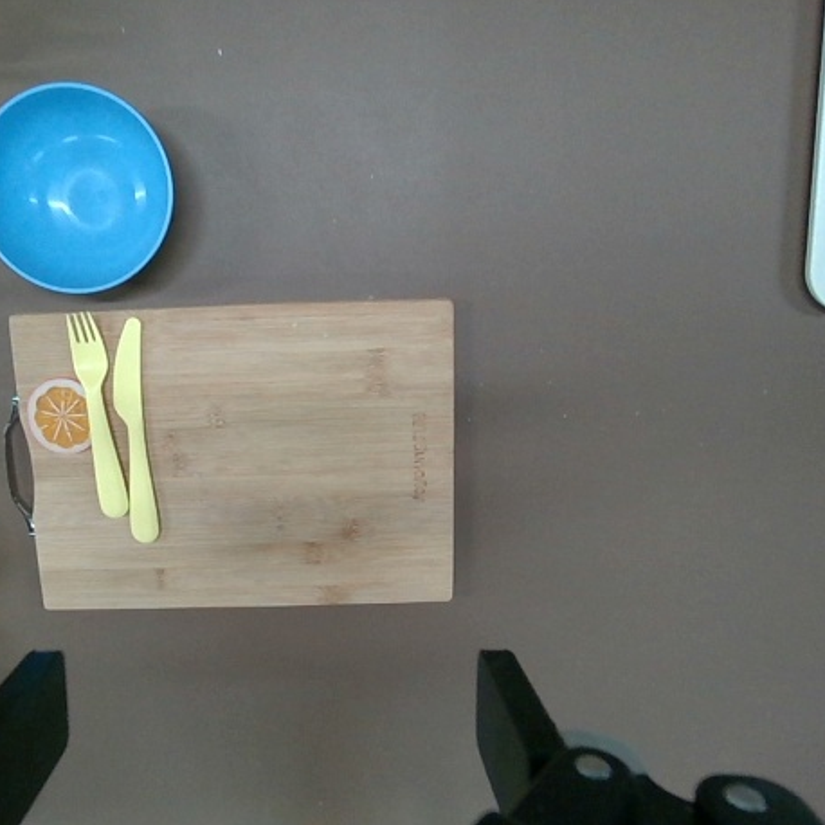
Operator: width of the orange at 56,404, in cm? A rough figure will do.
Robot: 5 cm
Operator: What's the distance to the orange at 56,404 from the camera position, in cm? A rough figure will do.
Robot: 52 cm
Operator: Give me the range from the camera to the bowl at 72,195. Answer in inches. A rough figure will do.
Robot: 19 in
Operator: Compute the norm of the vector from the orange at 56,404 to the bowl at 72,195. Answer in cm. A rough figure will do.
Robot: 15 cm
